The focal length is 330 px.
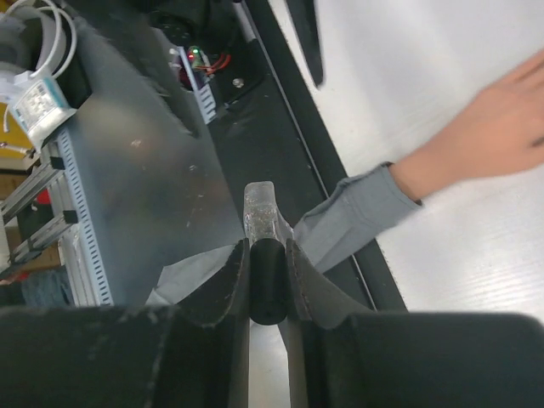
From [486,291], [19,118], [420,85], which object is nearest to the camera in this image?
[486,291]

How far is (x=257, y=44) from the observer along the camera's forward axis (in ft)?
1.514

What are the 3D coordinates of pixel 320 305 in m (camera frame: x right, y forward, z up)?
(0.011, 0.078, -0.023)

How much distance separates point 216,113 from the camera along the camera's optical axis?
1.633 ft

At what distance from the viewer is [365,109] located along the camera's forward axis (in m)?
0.393

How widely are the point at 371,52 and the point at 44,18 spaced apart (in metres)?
0.647

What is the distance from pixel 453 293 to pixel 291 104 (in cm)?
29.8

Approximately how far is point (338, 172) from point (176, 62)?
33.5 centimetres

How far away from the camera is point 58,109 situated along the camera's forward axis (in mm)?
624

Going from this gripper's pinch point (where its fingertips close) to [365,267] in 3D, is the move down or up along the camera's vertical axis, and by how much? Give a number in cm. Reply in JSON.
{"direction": "down", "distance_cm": 5.3}

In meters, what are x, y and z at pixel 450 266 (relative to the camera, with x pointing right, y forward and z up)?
(0.188, 0.349, -0.062)

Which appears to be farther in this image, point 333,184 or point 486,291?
point 333,184

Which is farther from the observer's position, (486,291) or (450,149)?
(486,291)

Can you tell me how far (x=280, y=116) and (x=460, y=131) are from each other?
0.219 metres

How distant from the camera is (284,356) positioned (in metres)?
0.445

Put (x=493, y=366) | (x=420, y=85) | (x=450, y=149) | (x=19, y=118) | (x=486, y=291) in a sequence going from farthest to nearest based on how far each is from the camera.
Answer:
(x=19, y=118), (x=420, y=85), (x=486, y=291), (x=450, y=149), (x=493, y=366)

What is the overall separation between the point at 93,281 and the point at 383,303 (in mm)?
555

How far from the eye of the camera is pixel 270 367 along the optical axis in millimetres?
456

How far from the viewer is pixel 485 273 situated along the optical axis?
1.093ft

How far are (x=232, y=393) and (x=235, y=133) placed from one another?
0.438m

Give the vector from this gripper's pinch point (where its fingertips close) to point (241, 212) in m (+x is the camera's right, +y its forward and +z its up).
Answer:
(-0.043, 0.325, 0.011)

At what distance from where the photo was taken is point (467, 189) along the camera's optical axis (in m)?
0.341

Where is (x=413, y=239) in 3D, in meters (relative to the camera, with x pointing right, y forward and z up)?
(0.156, 0.367, -0.034)

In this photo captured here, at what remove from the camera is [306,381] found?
0.198ft

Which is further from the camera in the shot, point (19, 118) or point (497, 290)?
point (19, 118)

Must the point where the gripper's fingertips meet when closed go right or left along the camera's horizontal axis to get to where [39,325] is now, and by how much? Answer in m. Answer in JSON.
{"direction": "left", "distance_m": 0.022}

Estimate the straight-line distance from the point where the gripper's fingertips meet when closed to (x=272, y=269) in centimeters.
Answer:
2.3
